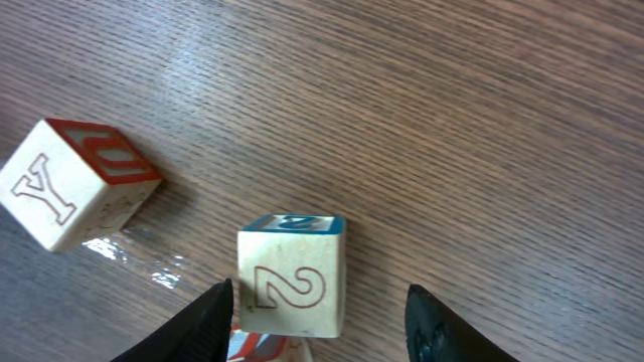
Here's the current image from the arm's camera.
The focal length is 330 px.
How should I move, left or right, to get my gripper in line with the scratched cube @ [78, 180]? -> Left
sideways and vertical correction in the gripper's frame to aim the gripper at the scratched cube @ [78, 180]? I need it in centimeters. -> Left 7.2 cm and up 3.1 cm
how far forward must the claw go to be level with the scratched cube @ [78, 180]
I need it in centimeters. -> Roughly 1.6 cm
